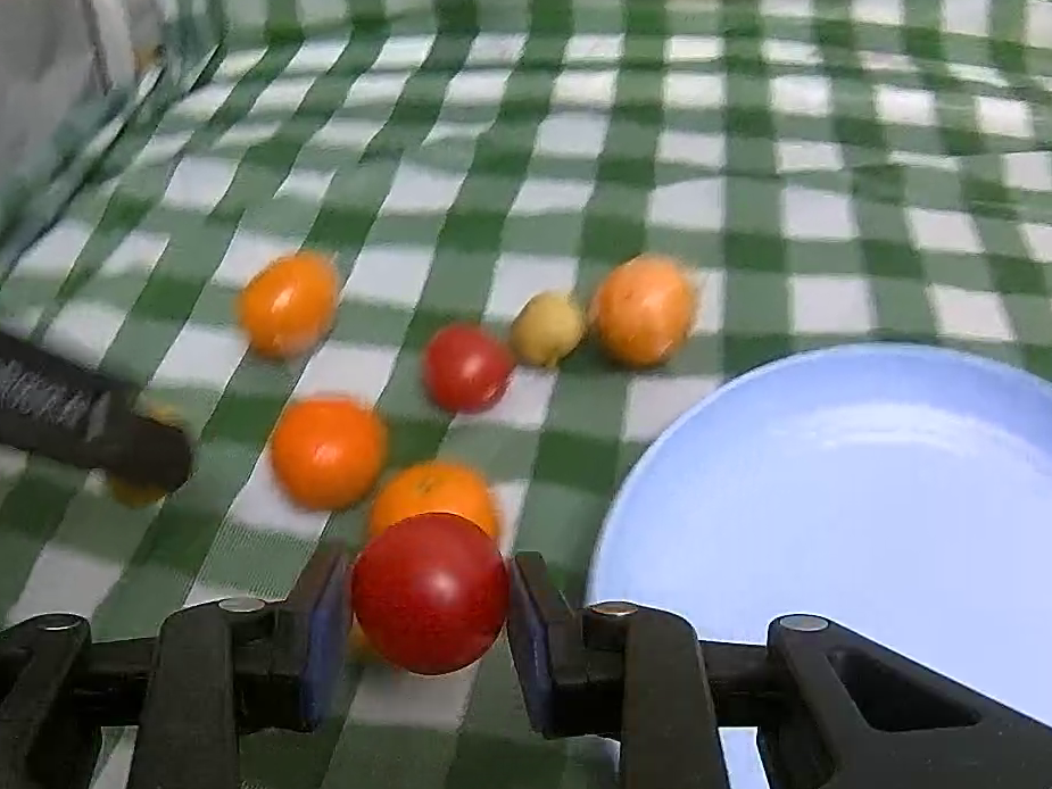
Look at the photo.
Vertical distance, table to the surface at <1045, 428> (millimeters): 17
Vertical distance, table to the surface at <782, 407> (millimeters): 16
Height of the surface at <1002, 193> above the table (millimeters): 0
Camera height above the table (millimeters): 217
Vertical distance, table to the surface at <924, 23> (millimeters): 21
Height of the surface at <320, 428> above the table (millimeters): 22
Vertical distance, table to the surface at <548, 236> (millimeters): 0
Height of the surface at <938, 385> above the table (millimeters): 18
